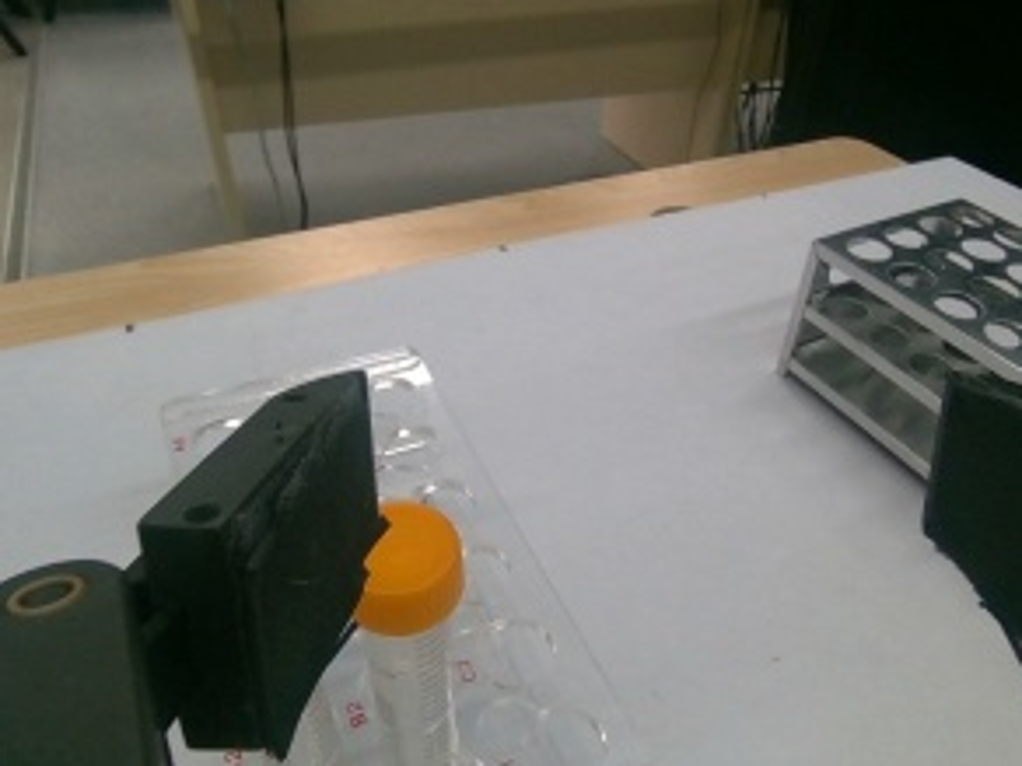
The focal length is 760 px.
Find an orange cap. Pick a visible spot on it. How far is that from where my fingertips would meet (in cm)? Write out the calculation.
Where the fingertips would meet: at (641, 419), depth ≈ 11.2 cm
Orange cap: at (418, 575), depth ≈ 12.3 cm
Ahead = object depth - fingertip depth = 12.3 - 11.2 = 1.1 cm
Right of the fingertips ≈ -3.5 cm
Down from the fingertips ≈ 2.6 cm
Total distance = sqrt(ahead^2 + right^2 + down^2) = sqrt(1.1^2 + (-3.5)^2 + 2.6^2) = 4.5 cm
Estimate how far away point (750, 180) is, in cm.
59.0
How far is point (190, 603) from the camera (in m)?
0.065
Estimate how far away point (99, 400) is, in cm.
32.5
